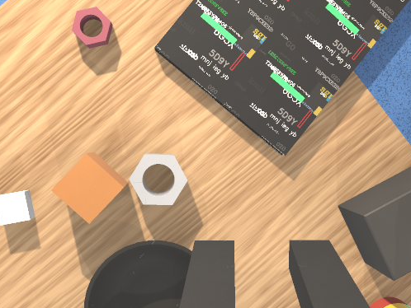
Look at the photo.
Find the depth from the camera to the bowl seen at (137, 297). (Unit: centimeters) Roughly 35.7cm
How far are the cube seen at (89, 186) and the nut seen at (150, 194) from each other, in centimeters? Roughly 4.6cm
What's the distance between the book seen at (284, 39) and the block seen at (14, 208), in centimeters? Roughly 24.5cm
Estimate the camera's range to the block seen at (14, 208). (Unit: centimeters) Roughly 33.7cm
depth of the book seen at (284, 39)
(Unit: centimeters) Roughly 35.2cm
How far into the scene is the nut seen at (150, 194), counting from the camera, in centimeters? Roughly 33.9cm
